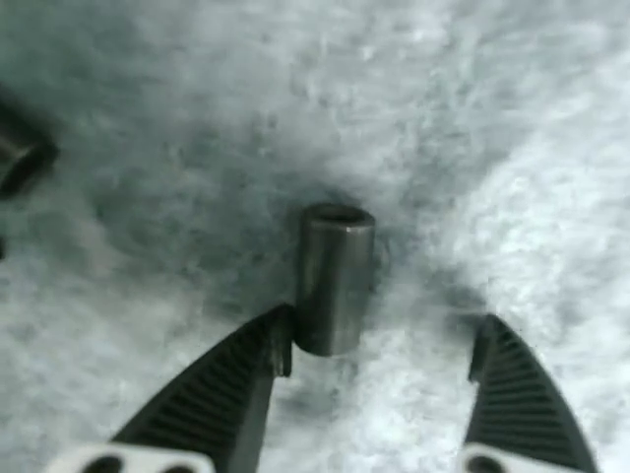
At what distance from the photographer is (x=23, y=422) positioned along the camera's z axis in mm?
137

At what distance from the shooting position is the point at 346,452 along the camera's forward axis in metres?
0.136

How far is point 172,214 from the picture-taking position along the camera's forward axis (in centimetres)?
11.1

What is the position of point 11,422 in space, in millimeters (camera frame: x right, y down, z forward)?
(-98, 58, 137)

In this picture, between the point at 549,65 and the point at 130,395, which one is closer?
the point at 549,65

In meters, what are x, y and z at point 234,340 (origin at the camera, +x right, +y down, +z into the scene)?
(-0.021, 0.024, 0.103)

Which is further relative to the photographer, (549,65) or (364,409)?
(364,409)

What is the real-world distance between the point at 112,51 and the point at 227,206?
4.2 centimetres

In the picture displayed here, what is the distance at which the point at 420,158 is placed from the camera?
4.13 inches

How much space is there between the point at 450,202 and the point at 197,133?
6.3 centimetres

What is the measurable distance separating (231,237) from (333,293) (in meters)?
0.031

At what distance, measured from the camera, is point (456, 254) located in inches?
4.45

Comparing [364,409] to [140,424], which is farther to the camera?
[364,409]

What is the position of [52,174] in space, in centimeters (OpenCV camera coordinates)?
(-6.7, -1.5, 10.8)

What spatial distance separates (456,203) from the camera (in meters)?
0.109

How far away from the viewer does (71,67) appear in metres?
0.100

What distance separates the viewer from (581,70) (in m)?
0.098

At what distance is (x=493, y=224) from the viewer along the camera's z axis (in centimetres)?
11.0

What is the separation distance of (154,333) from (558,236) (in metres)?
0.109

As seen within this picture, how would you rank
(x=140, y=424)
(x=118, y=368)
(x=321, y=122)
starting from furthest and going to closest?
(x=118, y=368), (x=321, y=122), (x=140, y=424)

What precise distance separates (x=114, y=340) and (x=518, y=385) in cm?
10.4

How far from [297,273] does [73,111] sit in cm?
6.4

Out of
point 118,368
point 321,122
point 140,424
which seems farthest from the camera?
point 118,368
